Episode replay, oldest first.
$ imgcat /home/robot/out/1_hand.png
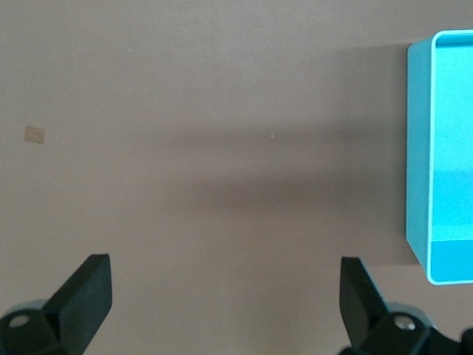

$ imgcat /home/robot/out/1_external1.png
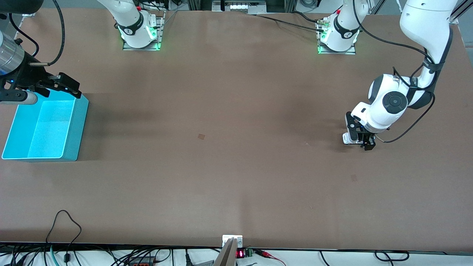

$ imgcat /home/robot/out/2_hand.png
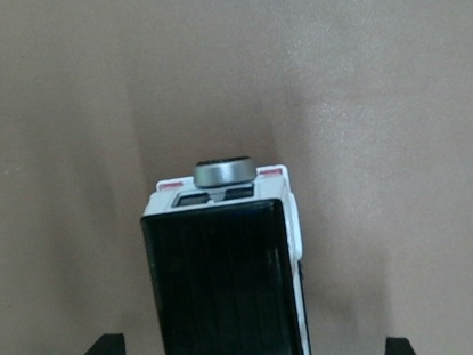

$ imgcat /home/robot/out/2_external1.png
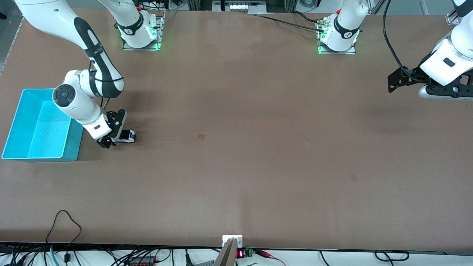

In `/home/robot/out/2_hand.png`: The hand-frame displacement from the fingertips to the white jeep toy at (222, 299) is 0.8 centimetres to the left, 3.2 centimetres up and 3.4 centimetres back.
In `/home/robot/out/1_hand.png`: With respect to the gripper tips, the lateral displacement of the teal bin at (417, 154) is 23.3 centimetres to the right.
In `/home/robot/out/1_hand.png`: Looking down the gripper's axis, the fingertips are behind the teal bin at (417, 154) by 36.1 centimetres.
